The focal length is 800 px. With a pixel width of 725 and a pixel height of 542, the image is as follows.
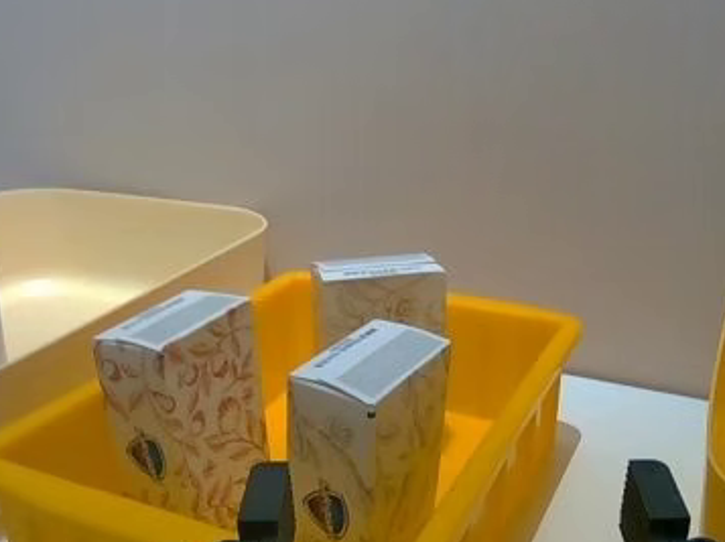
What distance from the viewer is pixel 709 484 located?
19.9cm

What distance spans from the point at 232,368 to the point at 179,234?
0.951ft

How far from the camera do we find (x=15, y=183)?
2.257ft

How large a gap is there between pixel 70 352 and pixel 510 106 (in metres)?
0.283

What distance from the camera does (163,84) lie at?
0.588 meters

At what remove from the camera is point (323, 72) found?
0.529m

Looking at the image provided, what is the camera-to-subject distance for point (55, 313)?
0.610m

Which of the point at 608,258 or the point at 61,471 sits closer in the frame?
the point at 61,471

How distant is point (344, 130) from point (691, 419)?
0.284m

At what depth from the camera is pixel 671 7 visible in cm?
42.8

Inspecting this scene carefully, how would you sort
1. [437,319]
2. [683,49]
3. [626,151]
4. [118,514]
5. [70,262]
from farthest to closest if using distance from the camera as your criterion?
[70,262] → [626,151] → [683,49] → [437,319] → [118,514]

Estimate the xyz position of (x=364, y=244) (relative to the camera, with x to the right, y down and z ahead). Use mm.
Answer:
(2, -18, 556)

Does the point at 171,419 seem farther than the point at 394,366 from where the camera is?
Yes

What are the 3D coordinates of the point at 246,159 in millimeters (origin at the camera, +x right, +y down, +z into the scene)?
(-81, -78, 577)

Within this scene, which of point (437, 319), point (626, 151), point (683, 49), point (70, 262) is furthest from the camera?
point (70, 262)

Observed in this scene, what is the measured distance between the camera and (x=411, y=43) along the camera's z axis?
1.633 feet

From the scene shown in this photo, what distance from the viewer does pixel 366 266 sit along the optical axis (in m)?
0.390

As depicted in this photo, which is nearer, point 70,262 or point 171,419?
point 171,419

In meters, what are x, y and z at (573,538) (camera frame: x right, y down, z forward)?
(0.096, 0.122, 0.351)

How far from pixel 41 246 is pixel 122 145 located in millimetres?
111

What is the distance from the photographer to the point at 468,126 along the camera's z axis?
1.632 ft

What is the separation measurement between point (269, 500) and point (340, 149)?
1.326ft

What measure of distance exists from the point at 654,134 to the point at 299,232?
0.824 ft
